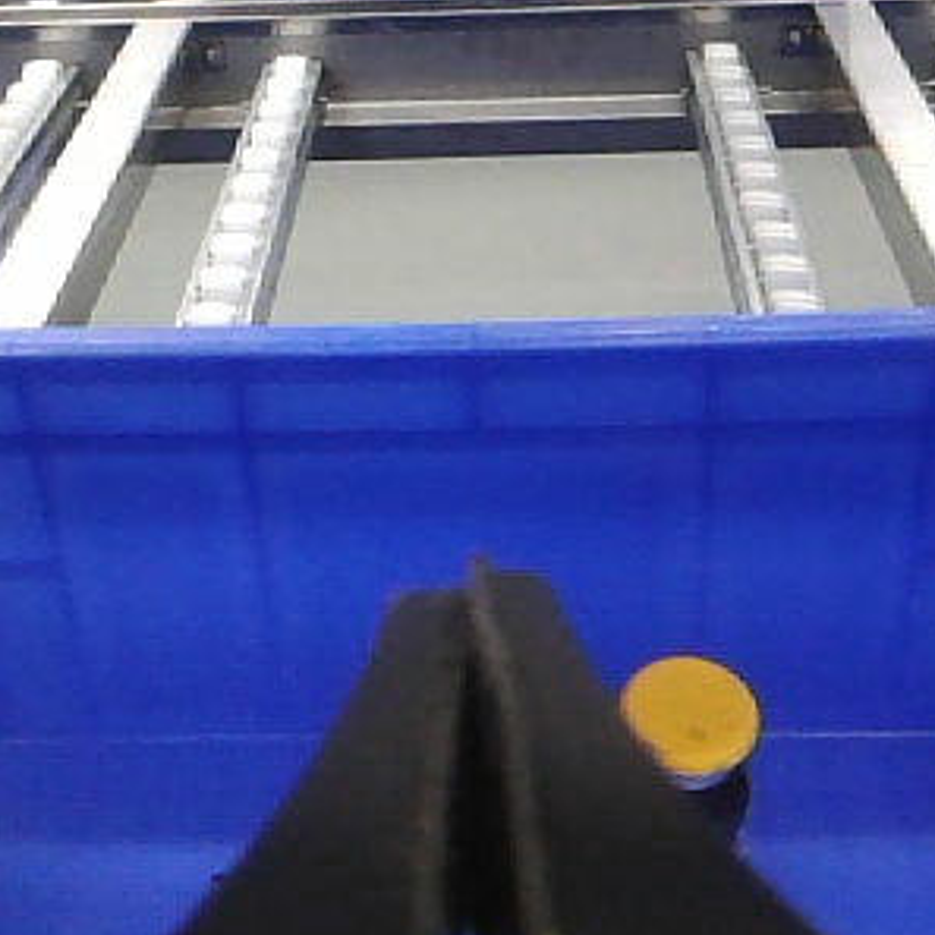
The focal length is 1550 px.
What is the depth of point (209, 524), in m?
0.485
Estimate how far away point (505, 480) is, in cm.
47.2
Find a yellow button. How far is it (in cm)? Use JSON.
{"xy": [684, 706], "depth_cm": 43.5}
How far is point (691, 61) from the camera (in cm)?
108.6
